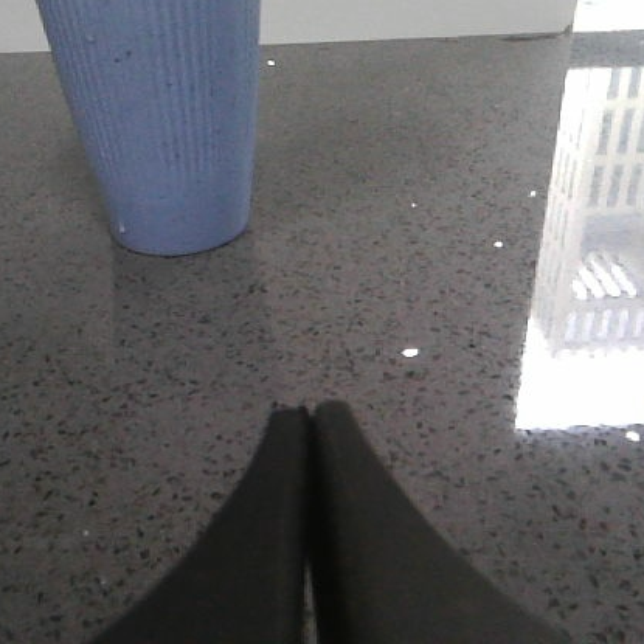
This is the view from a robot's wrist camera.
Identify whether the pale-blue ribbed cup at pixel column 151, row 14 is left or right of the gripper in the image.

left

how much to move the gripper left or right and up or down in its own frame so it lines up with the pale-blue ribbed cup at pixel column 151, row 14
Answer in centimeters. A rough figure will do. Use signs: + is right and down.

(-5, -6)

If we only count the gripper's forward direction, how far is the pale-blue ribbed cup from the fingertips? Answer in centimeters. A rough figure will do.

15

